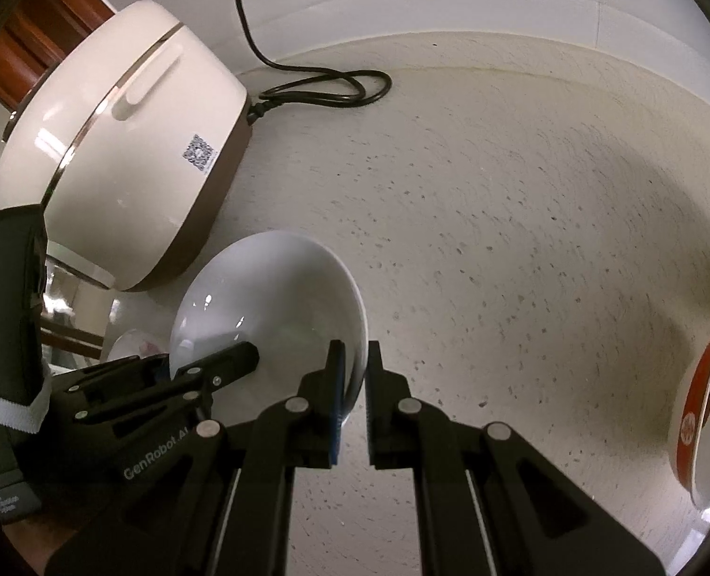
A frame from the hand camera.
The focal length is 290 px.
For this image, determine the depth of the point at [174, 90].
About 0.140 m.
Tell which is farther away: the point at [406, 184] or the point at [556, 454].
The point at [406, 184].
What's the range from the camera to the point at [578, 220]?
About 0.119 m.
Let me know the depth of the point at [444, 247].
About 0.143 m.
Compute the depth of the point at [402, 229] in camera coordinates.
About 0.156 m.
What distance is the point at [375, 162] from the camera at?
About 0.181 m.
